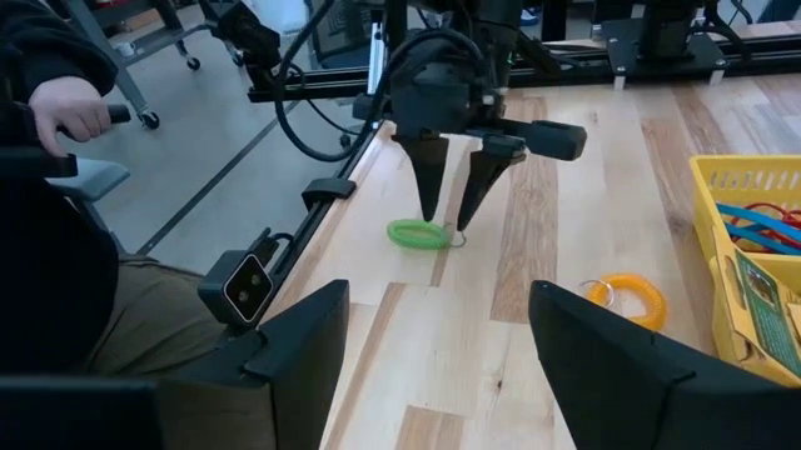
### Looking at the image, does the yellow basket located at (739, 180) sit to the right of the end effector? (Y/N)
Y.

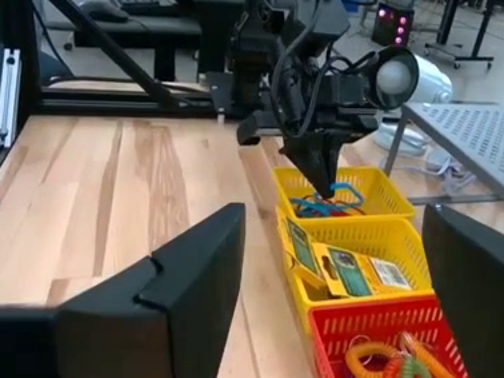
### Looking at the image, does the yellow basket located at (383, 238) sit to the right of the end effector? (Y/N)
Y.

